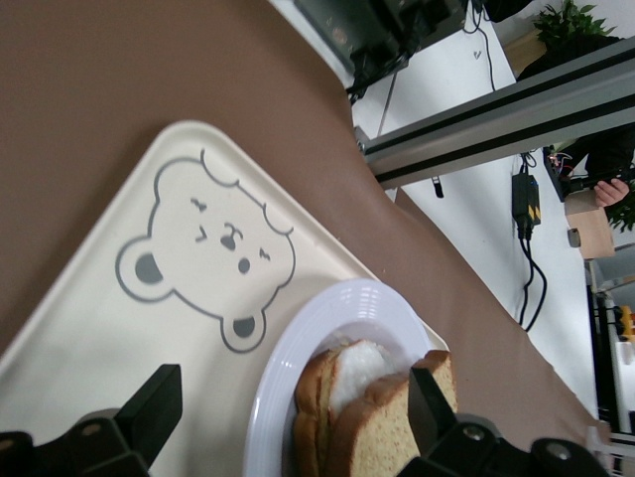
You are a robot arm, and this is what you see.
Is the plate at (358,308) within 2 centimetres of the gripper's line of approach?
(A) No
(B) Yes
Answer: A
